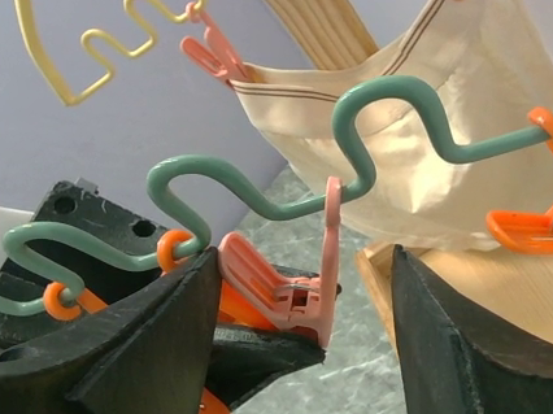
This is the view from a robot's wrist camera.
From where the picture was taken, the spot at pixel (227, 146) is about 78.8 cm away.
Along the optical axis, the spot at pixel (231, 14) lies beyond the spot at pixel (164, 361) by 63.2 cm.
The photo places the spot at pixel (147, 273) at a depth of 19.8 cm.
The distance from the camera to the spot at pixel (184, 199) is 77.7 cm.
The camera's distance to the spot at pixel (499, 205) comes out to 38.2 cm.
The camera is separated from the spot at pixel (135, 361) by 8.6 cm.
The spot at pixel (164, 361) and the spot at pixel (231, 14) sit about 70.2 cm from each other.
